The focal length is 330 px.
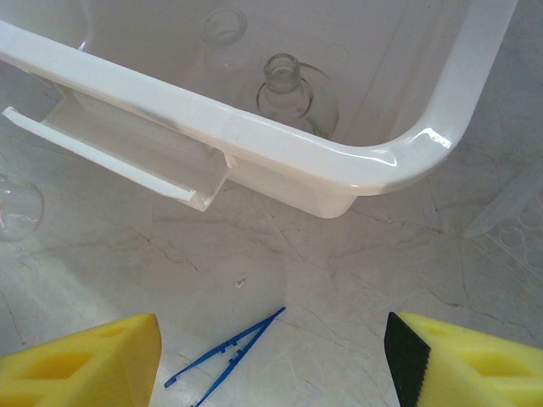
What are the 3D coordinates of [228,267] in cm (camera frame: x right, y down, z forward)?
(-3.1, 5.1, 27.0)

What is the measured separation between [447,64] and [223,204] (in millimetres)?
209

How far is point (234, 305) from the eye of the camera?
0.857 feet

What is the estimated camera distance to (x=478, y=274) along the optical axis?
24.3 centimetres

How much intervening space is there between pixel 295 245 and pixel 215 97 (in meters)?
0.156

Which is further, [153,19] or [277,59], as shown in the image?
[153,19]

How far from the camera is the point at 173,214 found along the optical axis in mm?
288

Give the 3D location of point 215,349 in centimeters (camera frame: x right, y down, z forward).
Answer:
(-4.0, 11.0, 25.2)

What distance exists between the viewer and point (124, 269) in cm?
28.1

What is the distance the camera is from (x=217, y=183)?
5.25 inches

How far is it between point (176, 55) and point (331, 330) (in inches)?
10.55

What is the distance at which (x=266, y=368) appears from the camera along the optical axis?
246 mm

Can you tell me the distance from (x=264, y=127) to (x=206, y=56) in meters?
0.255

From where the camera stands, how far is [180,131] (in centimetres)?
11.7

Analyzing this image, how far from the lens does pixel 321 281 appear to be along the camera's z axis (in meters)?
0.257

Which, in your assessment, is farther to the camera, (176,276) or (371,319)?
(176,276)

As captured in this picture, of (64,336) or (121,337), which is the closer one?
(121,337)

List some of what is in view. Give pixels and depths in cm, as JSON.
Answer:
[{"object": "round flask", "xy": [287, 85], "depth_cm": 20.7}, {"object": "white bin", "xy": [280, 136], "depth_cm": 10.4}, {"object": "blue tweezers", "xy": [236, 360], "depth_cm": 24.8}]
